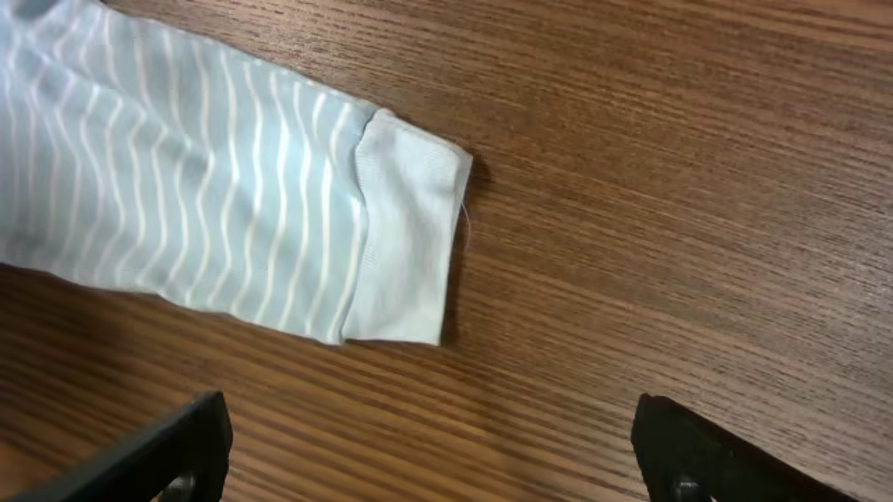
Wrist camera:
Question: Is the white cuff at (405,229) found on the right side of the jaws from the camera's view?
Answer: nope

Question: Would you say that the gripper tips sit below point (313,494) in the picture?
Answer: nope

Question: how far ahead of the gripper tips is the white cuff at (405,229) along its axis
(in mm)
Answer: 67 millimetres

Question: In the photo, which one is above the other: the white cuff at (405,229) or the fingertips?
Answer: the white cuff at (405,229)

